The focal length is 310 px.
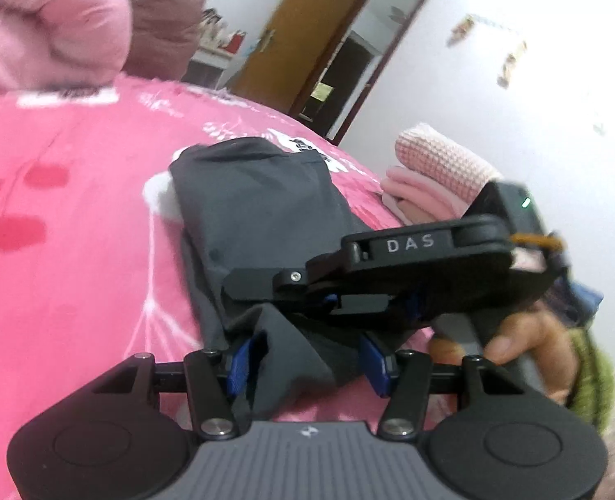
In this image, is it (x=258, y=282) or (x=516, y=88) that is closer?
(x=258, y=282)

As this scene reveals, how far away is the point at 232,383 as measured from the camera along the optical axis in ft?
0.30

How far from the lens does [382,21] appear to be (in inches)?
96.74

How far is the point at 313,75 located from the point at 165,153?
276.7 centimetres

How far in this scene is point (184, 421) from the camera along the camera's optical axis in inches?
4.10

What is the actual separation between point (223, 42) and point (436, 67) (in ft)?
4.86

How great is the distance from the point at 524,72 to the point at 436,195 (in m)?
1.46

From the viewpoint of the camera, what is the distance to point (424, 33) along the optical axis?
1655mm

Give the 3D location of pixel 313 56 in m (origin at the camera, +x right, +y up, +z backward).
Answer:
(0.054, 1.808, -2.443)

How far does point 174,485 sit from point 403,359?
0.279 feet

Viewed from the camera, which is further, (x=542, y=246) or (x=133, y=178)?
(x=133, y=178)

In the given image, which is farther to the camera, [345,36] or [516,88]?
[345,36]

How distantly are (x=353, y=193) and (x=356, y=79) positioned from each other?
2.86m

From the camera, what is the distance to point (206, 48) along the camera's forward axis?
1.68m

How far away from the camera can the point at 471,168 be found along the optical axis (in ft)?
1.59

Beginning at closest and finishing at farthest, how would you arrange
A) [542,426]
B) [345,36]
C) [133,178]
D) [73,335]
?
[542,426] < [73,335] < [133,178] < [345,36]

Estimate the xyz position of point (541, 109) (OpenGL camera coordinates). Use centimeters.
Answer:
(122.6, 75.7, -112.3)

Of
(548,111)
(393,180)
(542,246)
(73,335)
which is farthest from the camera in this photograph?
(548,111)

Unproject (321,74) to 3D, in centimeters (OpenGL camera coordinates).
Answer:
(13.1, 169.7, -259.2)

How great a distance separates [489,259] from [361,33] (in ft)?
11.09

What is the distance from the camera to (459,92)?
1.49 meters

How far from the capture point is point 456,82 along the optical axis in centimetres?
150.0

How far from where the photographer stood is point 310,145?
0.84m
